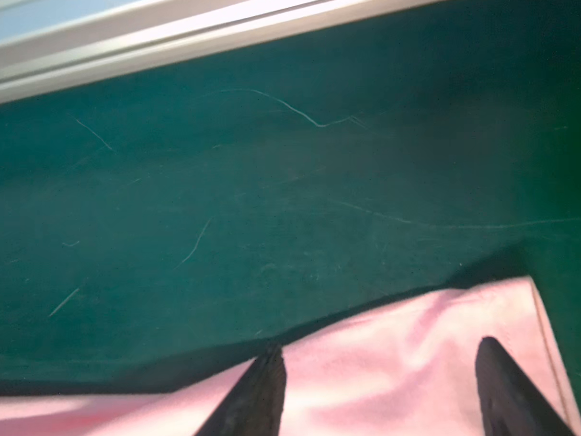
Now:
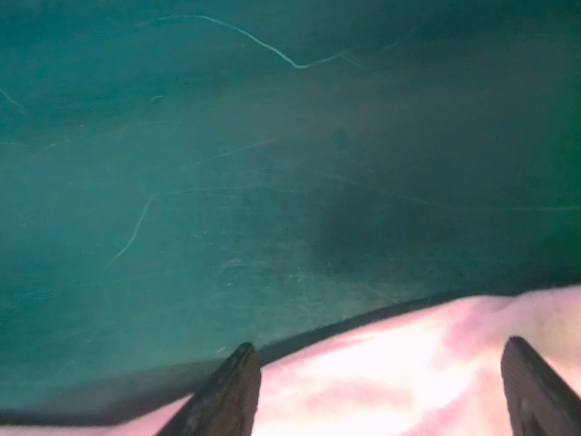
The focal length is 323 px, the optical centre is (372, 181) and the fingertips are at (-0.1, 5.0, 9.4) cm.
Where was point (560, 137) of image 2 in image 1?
[499, 177]
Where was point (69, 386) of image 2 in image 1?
[140, 363]
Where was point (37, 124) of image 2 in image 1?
[127, 164]
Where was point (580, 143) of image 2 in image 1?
[513, 181]
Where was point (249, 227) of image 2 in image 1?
[281, 240]
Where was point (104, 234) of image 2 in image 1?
[173, 245]
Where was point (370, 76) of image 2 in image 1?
[370, 133]
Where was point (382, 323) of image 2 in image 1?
[376, 309]
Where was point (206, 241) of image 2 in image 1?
[249, 251]
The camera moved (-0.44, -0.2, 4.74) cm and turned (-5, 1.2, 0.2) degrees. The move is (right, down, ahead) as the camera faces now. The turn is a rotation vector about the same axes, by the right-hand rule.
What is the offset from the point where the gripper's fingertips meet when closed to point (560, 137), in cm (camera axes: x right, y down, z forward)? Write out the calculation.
Match in image 1: (499, 177)
Lens distortion: small
Corrected for the turn = (499, 177) rotated by (5, -1.2, -0.2) degrees = (492, 148)
Parallax in x = 492 - 560 = -68 px
Pixels from centre = 492 - 372 = 120 px
Depth = (focal length × move right - pixels from centre × move ahead) / parallax = (323 × (-0.44) - 120 × 4.74) / (-68) = (-142.12 - 568.8) / (-68) = -710.92 / (-68) = 10.5 cm
Right of the camera = (x - centre x) × depth / focal length = (560 - 372) × 10.5 / 323 = 6.1 cm
Down from the camera = (y - centre y) × depth / focal length = (137 - 181) × 10.5 / 323 = -1.4 cm
From the fingertips = (right, down, depth) - fingertips = (6.1, -1.4, 10.5) - (-0.1, 5.0, 9.4) = (6.2, -6.4, 1.1) cm
Would the fingertips close on that exact spot? no
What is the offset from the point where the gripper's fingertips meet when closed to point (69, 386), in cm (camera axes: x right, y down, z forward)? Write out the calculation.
Match in image 1: (140, 363)
Lens distortion: small
Corrected for the turn = (140, 363) rotated by (5, -1.2, -0.2) degrees = (141, 331)
Parallax in x = 141 - 69 = 72 px
Pixels from centre = 141 - 372 = -231 px
Depth = (focal length × move right - pixels from centre × move ahead) / parallax = (323 × (-0.44) - (-231) × 4.74) / 72 = (-142.12 - (-1094.94)) / 72 = 952.82 / 72 = 13.2 cm
Right of the camera ≈ -12.4 cm
Down from the camera ≈ 7.9 cm
From the fingertips = (right, down, depth) - fingertips = (-12.4, 7.9, 13.2) - (-0.1, 5.0, 9.4) = (-12.3, 2.9, 3.8) cm
Would the fingertips close on that exact spot? no
